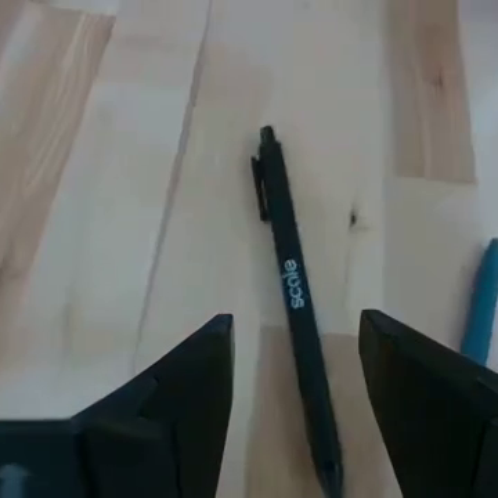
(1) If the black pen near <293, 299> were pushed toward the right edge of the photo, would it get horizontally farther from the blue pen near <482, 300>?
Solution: no
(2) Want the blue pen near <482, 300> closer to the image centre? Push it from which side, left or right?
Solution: right
